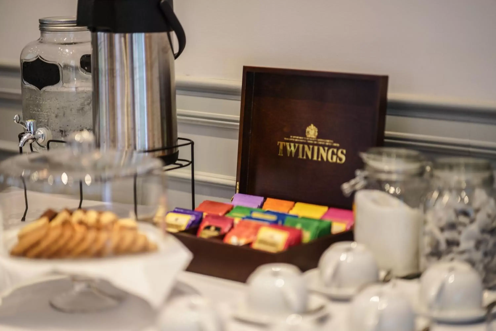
**Question:** Compute the depth of the white saucer located at (267, 320) in camera coordinates. Round it. Say it as you would aloud.
**Answer:** One hundred twenty centimetres

**Question:** How far from the camera would you say the glass jar with clip lid located at (390, 206) is? Round it. Say it as you would aloud.
**Answer:** One hundred forty centimetres

**Question:** ok so the surface at (430, 278) and the glass jar with metal lid located at (56, 83), which one is further away from the camera in this shot
**Answer:** The glass jar with metal lid located at (56, 83)

**Question:** Say the depth of the open tea box lid located at (306, 132). Round it. Say it as you would aloud.
**Answer:** One hundred sixty-three centimetres

